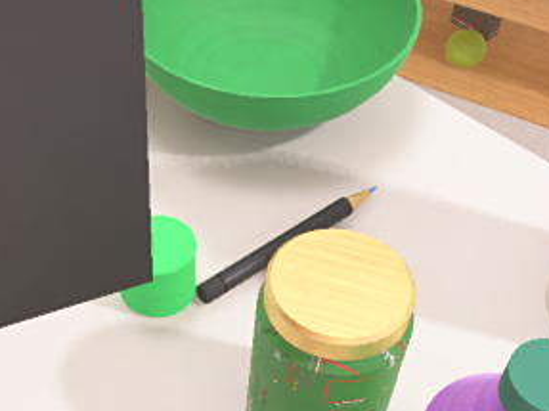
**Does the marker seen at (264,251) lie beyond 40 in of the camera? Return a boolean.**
False

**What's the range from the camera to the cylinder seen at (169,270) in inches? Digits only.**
19.1

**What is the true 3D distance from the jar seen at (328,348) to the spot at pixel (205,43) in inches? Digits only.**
14.0

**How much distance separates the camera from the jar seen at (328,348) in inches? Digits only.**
14.8

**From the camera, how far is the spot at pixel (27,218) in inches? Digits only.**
12.0

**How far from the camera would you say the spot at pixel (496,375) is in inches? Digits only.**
13.4

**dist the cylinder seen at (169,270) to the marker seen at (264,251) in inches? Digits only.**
2.8

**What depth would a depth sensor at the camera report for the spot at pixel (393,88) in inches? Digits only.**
26.1

